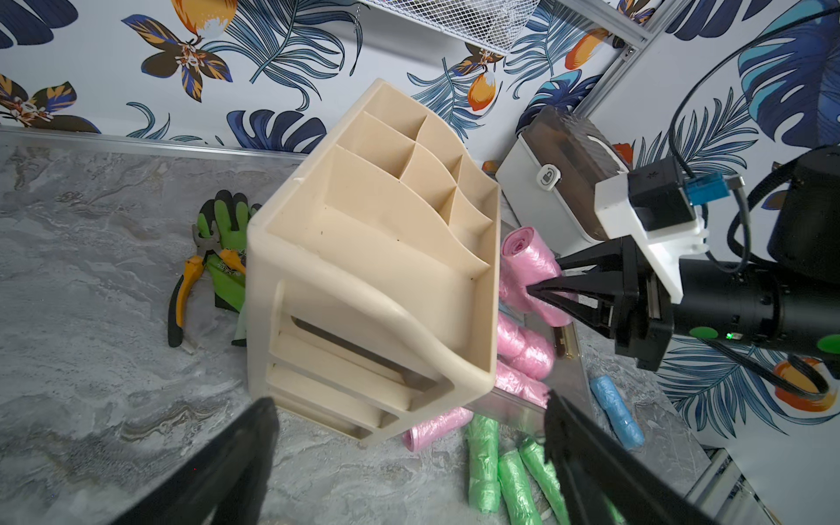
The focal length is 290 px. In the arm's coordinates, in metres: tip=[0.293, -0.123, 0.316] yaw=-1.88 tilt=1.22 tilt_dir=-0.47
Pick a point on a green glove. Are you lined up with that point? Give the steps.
Green glove: pixel (228, 218)
Spot straight below the gripper: (299, 487)
Gap right in the image ≈ -0.172 m
Gap up in the image ≈ 0.287 m
Image right, in the arm's axes = (cos(yaw), sin(yaw)) = (cos(-1.88), sin(-1.88)) = (-0.304, -0.953)
Image up, in the arm's axes = (-sin(yaw), cos(yaw)) = (0.953, -0.304)
Move = gap right × image right + gap up × image up = -0.172 × (-0.304, -0.953) + 0.287 × (0.953, -0.304) = (0.326, 0.077) m
New position = tip + move = (0.293, -0.123) + (0.326, 0.077) = (0.619, -0.046) m
Length of the move = √(0.326² + 0.077²) = 0.335 m
Lined up (within 0.02 m)? 0.335 ≥ 0.02, so no
